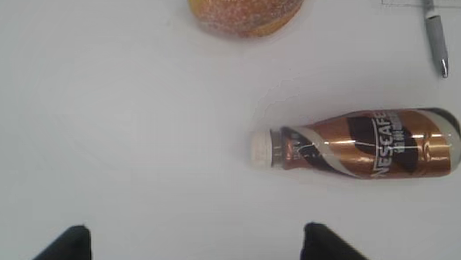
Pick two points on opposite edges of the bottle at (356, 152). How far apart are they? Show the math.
Real size: about 5.3 cm
Edges: (355, 112), (358, 177)
Size in pixels = sqrt((358 - 355)^2 + (177 - 112)^2) = 65 px
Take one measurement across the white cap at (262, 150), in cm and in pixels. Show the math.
Real size: about 3.0 cm
Edges: (262, 132), (262, 167)
Size in pixels = 167 - 132 = 35 px
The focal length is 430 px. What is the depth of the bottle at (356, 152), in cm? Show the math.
Distance = focal length * real size / size in pixels = 430 * 5.3 / 65 = 35.1 cm
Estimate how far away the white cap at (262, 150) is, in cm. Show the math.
Distance = focal length * real size / size in pixels = 430 * 3.0 / 35 = 36.9 cm
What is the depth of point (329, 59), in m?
0.40
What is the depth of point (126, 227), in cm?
39.6
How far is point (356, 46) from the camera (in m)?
0.40
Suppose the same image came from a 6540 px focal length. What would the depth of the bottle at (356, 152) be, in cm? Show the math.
Distance = focal length * real size / size in pixels = 6540 * 5.3 / 65 = 533.3 cm
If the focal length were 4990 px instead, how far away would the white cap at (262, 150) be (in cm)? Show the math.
Distance = focal length * real size / size in pixels = 4990 * 3.0 / 35 = 427.7 cm
